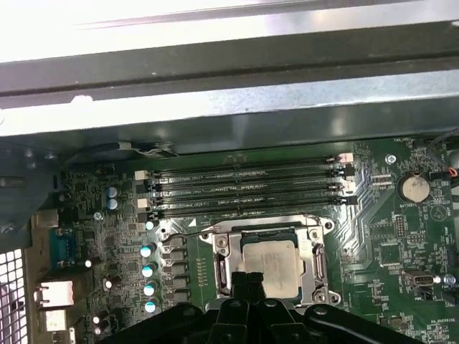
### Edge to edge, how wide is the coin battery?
0.9 in

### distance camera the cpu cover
8.4 in

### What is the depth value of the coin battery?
8.3 in

